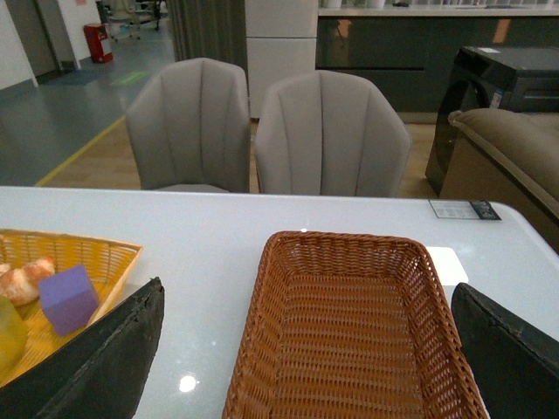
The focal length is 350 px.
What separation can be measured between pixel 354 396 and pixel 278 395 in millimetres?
88

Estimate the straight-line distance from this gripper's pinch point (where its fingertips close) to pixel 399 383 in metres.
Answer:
0.39

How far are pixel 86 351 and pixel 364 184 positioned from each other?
1.06m

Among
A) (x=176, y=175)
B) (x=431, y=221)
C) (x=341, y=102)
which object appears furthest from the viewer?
(x=176, y=175)

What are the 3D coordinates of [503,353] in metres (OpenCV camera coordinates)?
(0.051, 0.032, 0.079)

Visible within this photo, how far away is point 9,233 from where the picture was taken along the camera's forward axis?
0.56 meters

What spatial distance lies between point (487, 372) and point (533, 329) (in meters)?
0.02

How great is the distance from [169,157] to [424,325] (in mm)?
1103

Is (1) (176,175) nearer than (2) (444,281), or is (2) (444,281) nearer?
(2) (444,281)

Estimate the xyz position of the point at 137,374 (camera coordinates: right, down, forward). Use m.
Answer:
(-0.035, 0.039, 0.084)

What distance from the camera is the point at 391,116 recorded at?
100.7 cm

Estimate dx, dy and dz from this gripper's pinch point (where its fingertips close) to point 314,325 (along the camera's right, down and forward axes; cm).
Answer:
(4.1, 13.3, 38.5)

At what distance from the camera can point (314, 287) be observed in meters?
0.55

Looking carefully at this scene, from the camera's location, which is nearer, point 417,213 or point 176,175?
point 417,213

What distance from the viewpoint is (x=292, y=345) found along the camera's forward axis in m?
0.46

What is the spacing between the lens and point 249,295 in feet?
1.75

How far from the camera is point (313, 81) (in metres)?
1.02

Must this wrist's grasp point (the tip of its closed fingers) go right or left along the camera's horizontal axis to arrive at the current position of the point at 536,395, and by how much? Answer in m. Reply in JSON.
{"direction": "right", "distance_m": 0.045}

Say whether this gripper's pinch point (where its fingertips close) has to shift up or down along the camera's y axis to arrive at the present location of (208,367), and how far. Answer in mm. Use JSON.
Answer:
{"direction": "down", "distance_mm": 171}

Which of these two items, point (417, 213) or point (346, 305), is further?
point (417, 213)

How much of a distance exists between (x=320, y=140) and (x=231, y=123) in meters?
0.32

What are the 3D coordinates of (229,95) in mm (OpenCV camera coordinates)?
(-167, -391, 1148)

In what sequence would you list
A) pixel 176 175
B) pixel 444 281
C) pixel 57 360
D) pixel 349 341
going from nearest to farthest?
1. pixel 57 360
2. pixel 349 341
3. pixel 444 281
4. pixel 176 175

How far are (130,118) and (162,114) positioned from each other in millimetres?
106

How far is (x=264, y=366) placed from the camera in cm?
41.0

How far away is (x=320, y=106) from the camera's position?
1.02 m

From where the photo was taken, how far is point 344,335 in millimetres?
472
